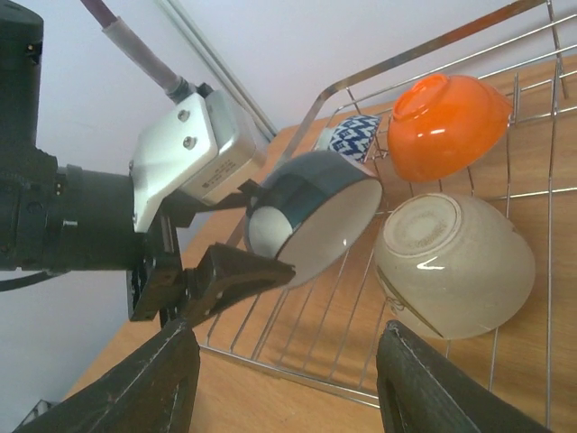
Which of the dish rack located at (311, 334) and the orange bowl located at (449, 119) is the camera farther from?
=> the dish rack
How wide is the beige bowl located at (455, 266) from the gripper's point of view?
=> about 10.1 centimeters
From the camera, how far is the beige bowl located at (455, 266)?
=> about 22.8 centimeters
